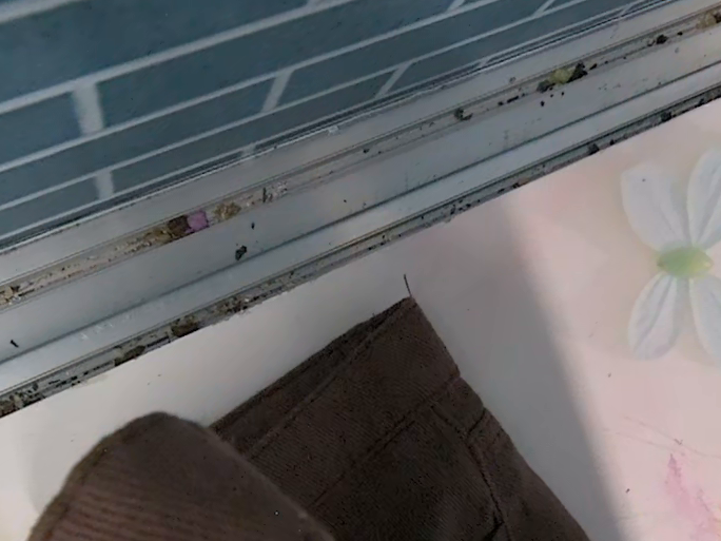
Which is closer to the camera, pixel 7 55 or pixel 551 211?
pixel 7 55

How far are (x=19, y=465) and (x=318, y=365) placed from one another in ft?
0.365

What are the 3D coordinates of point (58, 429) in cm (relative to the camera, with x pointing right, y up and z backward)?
(-10.8, -5.5, -26.0)

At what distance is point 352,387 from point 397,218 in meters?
0.081

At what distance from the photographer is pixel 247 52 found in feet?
0.725

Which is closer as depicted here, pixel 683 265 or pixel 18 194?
pixel 18 194

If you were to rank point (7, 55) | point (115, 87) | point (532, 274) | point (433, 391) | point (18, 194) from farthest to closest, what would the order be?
point (532, 274)
point (433, 391)
point (18, 194)
point (115, 87)
point (7, 55)

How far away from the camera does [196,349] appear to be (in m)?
0.278

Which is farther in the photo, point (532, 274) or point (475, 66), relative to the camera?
point (475, 66)

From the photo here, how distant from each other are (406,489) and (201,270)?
12.6cm

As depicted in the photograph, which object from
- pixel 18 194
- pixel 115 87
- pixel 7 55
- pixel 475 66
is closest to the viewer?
pixel 7 55

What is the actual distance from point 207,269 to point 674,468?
0.238 metres

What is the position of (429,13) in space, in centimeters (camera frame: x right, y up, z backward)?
(2.5, 7.9, -26.0)

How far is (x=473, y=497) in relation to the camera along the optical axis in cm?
28.2

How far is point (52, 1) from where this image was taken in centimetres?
15.3

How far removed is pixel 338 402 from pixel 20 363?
0.122 meters

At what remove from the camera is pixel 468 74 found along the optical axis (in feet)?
1.207

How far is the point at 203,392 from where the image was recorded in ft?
0.907

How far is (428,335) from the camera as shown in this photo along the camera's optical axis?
0.287m

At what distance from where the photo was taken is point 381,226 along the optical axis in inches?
12.75

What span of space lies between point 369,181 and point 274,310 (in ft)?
0.300

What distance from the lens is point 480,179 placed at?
1.105 feet

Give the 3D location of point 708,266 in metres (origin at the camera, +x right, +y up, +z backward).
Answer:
(0.175, 0.001, -0.347)
